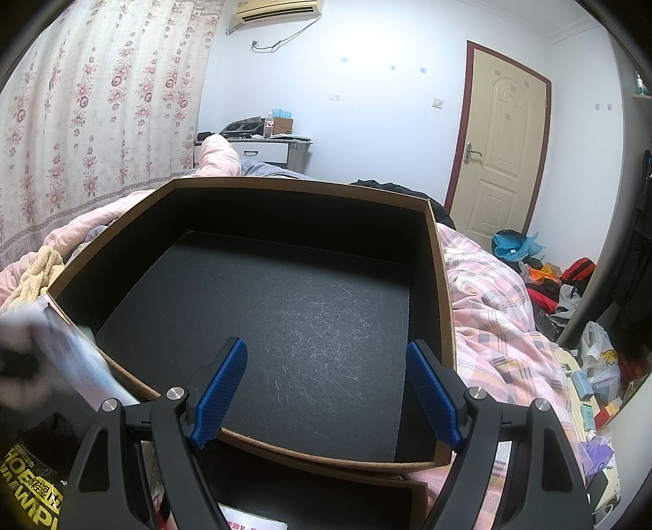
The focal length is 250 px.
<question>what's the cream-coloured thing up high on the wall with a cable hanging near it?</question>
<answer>It looks like a wall-mounted air conditioner.</answer>
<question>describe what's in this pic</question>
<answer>A wrist-camera view of a bedroom, with open gripper jaws in front of an empty black-lined box on a bed with pink plaid bedding, plus a floral curtain, a desk and clutter on the right.</answer>
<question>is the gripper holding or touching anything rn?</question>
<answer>It doesn't look like it's gripping anything; the two blue-padded jaws are open in front of a box.</answer>
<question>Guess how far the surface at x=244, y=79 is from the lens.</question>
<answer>66.3 in.</answer>
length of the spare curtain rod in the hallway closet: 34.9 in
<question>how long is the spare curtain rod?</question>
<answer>The spare curtain rod is 34.9 in long.</answer>
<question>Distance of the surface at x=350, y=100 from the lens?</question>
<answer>67.4 in.</answer>
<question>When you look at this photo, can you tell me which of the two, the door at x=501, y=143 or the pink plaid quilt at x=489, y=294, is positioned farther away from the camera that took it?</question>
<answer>The door.</answer>
